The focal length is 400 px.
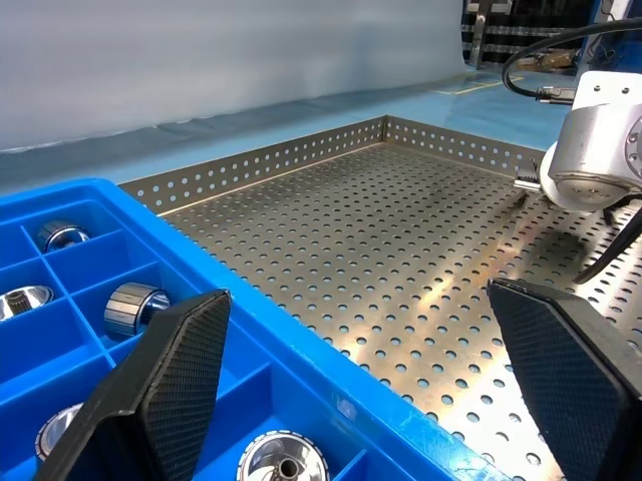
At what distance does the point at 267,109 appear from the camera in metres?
0.74

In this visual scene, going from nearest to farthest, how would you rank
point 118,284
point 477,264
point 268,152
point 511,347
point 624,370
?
point 624,370 → point 511,347 → point 118,284 → point 477,264 → point 268,152

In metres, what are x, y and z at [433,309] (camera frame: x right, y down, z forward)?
(0.080, 0.048, 0.283)

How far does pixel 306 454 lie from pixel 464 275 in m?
0.21

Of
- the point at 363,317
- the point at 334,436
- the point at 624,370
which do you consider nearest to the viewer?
the point at 624,370

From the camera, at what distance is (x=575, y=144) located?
0.28 m

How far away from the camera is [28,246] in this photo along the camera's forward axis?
269 mm

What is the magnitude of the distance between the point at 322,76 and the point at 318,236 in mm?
574

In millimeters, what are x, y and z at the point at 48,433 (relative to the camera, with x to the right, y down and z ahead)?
(-110, 77, 156)

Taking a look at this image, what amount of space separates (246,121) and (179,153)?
0.17 m

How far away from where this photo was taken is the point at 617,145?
0.26 m

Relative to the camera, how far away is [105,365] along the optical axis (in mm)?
179

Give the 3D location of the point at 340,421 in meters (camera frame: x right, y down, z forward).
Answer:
(0.007, 0.067, 0.146)

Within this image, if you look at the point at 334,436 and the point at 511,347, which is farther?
the point at 334,436

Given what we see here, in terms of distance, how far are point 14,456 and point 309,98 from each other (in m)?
0.77

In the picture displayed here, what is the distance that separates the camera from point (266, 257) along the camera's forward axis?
337mm

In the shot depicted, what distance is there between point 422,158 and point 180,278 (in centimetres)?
42.0

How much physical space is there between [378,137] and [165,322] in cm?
57.6

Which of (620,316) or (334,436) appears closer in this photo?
(334,436)

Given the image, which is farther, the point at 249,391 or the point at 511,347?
the point at 249,391

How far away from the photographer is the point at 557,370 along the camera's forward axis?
0.07 m

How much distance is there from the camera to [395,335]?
259mm

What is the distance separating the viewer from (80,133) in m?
0.57
